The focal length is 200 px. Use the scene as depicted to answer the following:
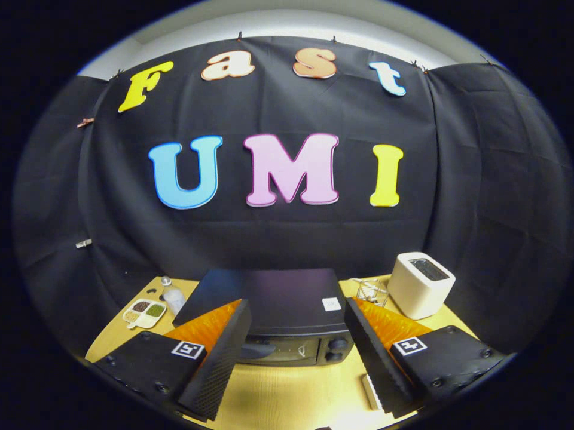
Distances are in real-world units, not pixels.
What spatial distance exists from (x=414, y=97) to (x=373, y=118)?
1.210ft

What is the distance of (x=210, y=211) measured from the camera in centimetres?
76.3

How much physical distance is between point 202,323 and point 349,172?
780 millimetres

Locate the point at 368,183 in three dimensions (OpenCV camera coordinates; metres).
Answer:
(0.344, -0.159, 0.771)

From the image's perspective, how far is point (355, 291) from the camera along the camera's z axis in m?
0.591

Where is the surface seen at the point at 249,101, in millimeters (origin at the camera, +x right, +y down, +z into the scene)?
(-161, -538, 671)

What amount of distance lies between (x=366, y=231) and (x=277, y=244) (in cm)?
39.5

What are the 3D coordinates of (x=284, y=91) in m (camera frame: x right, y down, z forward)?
(-0.018, -0.598, 0.663)

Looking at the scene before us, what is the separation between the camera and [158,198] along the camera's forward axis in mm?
740

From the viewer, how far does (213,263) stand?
0.810 metres

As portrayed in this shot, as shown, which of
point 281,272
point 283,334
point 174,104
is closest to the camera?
point 283,334

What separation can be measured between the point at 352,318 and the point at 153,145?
967mm

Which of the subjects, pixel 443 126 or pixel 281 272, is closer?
pixel 281 272

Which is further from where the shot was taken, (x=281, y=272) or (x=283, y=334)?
(x=281, y=272)

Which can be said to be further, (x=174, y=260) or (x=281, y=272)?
(x=174, y=260)

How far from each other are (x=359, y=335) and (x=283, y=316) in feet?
0.685

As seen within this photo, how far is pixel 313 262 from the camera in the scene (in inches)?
32.69

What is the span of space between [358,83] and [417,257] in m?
0.879

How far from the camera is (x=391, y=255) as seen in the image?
84.8 centimetres

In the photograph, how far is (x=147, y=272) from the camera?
0.767m

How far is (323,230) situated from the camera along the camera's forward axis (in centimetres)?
80.1

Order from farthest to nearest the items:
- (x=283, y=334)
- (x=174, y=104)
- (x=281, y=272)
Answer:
(x=174, y=104) → (x=281, y=272) → (x=283, y=334)

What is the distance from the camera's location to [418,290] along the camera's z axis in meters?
0.374
